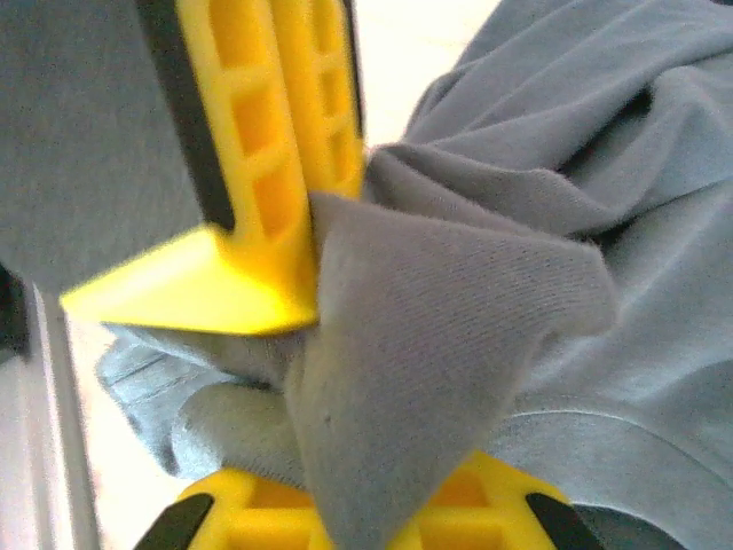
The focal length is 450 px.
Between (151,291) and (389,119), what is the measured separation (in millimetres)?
278

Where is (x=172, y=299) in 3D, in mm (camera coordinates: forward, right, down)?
(60, -25, 3)

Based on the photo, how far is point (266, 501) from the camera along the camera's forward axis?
0.221 ft

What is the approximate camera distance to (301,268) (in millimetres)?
70

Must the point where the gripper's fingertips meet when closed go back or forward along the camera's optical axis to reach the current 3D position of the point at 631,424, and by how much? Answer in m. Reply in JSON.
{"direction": "forward", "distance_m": 0.034}

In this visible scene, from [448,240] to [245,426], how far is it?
46mm

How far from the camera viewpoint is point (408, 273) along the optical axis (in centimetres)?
6.1

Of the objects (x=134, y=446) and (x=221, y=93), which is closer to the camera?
(x=221, y=93)

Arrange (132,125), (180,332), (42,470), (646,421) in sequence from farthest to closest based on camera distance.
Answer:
(42,470) → (646,421) → (180,332) → (132,125)

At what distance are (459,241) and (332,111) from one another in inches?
1.43

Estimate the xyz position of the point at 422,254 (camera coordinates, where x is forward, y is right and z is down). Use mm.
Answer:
(62, 8, -3)

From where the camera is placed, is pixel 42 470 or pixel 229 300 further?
pixel 42 470

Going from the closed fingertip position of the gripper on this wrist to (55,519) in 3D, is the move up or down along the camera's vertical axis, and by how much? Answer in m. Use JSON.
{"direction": "down", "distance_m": 0.090}

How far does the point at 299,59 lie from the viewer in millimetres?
72

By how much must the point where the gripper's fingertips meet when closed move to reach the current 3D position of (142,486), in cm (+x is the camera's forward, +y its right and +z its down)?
(14.1, -11.6, 7.5)

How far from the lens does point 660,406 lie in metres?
0.130

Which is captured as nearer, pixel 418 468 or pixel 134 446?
pixel 418 468

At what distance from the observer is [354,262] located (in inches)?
2.51

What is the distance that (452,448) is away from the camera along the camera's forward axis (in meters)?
0.055

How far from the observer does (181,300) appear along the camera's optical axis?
61 millimetres

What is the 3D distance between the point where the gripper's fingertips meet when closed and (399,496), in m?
0.039

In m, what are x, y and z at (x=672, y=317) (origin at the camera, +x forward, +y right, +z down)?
(0.133, 0.093, 0.012)

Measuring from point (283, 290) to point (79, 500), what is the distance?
249mm

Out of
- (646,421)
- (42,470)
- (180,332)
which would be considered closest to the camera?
(180,332)

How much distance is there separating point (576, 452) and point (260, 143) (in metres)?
0.117

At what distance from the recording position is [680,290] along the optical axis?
0.133m
